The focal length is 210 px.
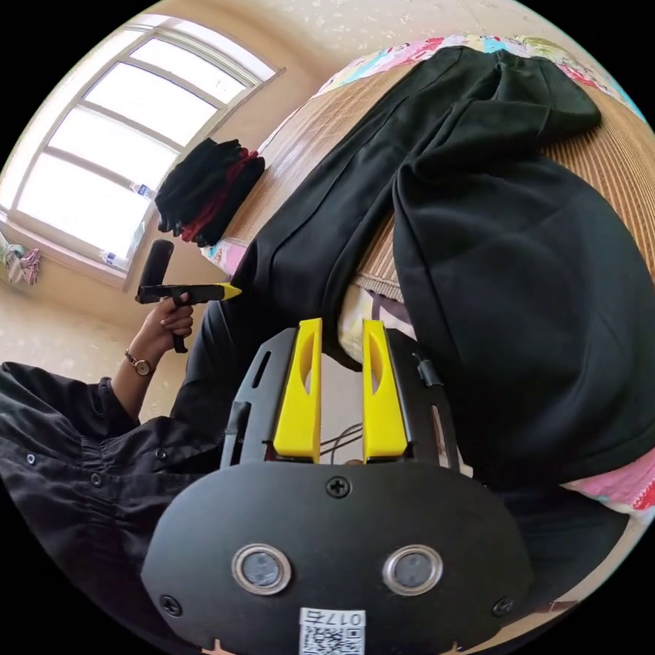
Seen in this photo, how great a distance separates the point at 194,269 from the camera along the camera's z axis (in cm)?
122.2

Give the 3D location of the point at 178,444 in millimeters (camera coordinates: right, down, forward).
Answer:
(-201, 155, 210)

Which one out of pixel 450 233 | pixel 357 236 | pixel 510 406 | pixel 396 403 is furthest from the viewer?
pixel 357 236

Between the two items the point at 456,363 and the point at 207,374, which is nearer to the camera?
the point at 456,363

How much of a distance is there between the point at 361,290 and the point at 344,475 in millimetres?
164

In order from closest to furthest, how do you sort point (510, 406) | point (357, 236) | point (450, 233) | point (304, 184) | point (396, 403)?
1. point (396, 403)
2. point (510, 406)
3. point (450, 233)
4. point (357, 236)
5. point (304, 184)

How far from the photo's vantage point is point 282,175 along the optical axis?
42.1cm

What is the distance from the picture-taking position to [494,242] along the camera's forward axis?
4.54 inches

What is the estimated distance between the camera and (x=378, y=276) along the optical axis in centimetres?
18.0

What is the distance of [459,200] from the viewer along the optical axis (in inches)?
5.43

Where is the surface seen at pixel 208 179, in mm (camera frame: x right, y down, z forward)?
(-342, -414, 446)

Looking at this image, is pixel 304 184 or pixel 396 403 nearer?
pixel 396 403

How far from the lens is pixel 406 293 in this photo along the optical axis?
148 mm

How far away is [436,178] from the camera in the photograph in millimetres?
148

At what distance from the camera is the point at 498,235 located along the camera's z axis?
0.114 meters

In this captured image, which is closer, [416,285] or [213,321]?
[416,285]

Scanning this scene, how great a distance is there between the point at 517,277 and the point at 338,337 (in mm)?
165

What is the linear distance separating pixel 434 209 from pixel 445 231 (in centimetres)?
2.7

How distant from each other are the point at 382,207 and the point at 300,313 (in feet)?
0.491

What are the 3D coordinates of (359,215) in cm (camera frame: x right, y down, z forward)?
(3.3, -11.8, 20.0)

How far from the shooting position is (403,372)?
82mm

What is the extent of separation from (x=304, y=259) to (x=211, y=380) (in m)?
0.273
